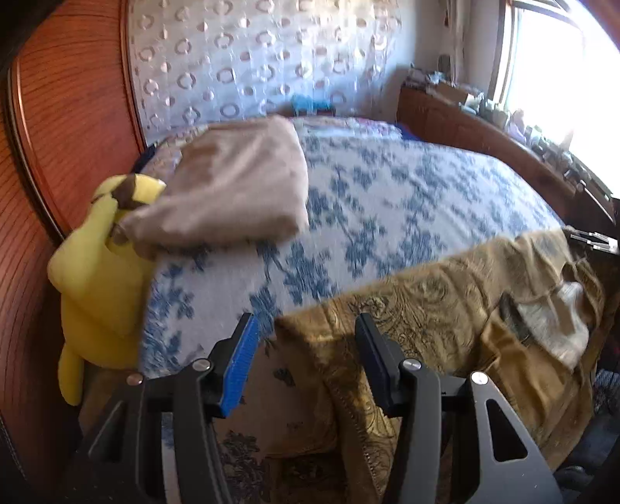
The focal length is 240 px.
Tell me the distance between the golden patterned garment @ [446, 302] and the blue-flowered bedspread @ [407, 202]. -> About 14.6 cm
Tell me the distance from the viewpoint to the blue-flowered bedspread @ [407, 202]. -> About 24.2 cm
How far away from the viewer does the folded beige cloth @ [240, 186] sit? -> About 19.3 cm
Tell me how far it is between the folded beige cloth @ [240, 186] and the surface at [244, 202]. -> About 2.3 cm
